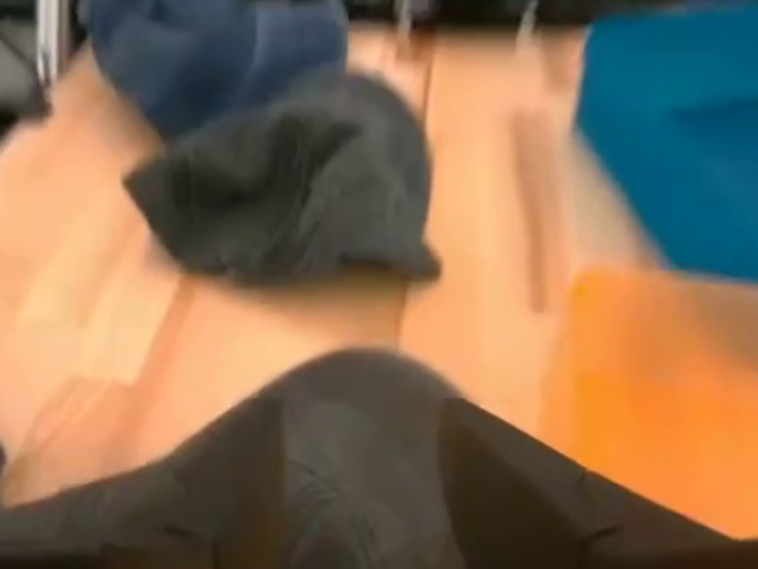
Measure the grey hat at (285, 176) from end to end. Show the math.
Physical size ≈ 18.6 cm
Endpoints: (125, 182), (429, 172)
Size in the image = √((429 − 125)² + (182 − 172)²) = 304 px
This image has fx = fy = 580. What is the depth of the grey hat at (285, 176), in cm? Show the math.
Distance from the camera = focal length × physical size ÷ size in the image = 580 × 18.6 ÷ 304 = 35.5 cm
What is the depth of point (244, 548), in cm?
7.2
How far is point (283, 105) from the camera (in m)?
0.370
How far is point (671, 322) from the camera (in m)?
0.257
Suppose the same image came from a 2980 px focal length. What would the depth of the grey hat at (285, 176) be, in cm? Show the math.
Distance from the camera = focal length × physical size ÷ size in the image = 2980 × 18.6 ÷ 304 = 182.3 cm
